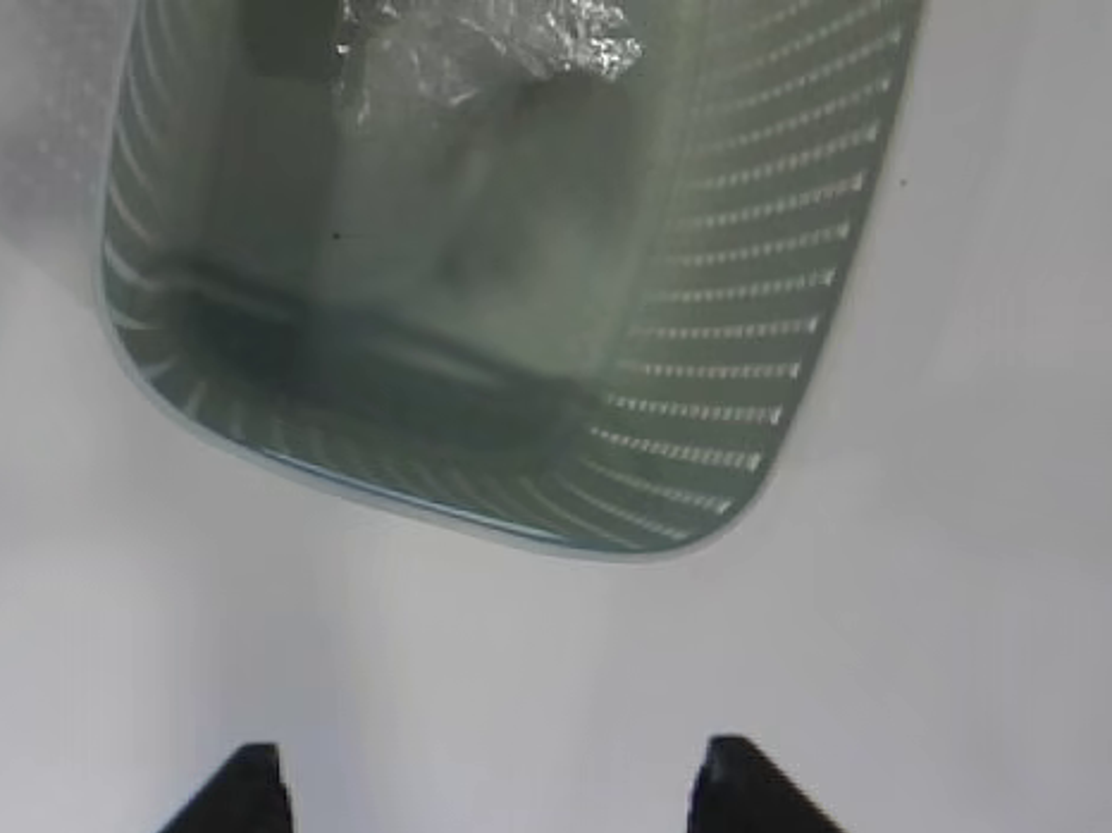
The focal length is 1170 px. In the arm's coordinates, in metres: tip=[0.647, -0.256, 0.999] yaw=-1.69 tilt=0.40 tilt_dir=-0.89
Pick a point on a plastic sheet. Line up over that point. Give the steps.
Plastic sheet: at (473, 44)
Going straight down, the gripper lands at: (260, 516)
Offset right in the picture: about 0.054 m
Offset up in the picture: about 0.119 m
Picture right, in the arm's axes = (cos(yaw), sin(yaw)) = (cos(-1.69), sin(-1.69)) = (-0.119, -0.993)
Picture up, in the arm's axes = (-sin(yaw), cos(yaw)) = (0.993, -0.119)
Move = offset right * picture right + offset up * picture up = 0.054 * (-0.119, -0.993) + 0.119 * (0.993, -0.119) = (0.112, -0.068) m
Goal = tip + move = (0.647, -0.256) + (0.112, -0.068) = (0.759, -0.324) m
Length of the move = sqrt(0.112^2 + (-0.068)^2) = 0.131 m
Lined up already (within 0.02 m)? 0.131 >= 0.02, so no
